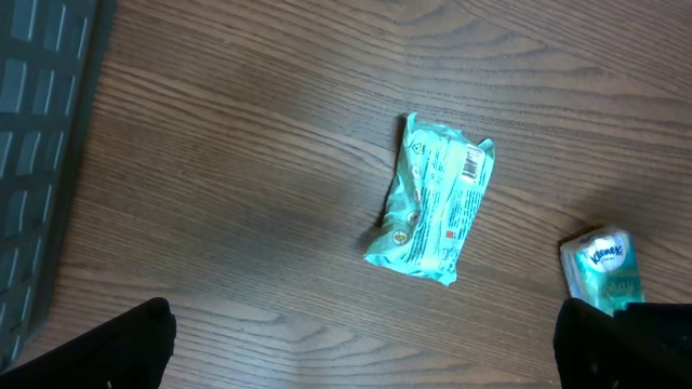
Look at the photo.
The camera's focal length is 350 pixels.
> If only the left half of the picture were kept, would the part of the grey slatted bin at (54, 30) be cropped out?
no
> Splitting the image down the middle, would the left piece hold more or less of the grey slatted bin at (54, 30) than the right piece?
more
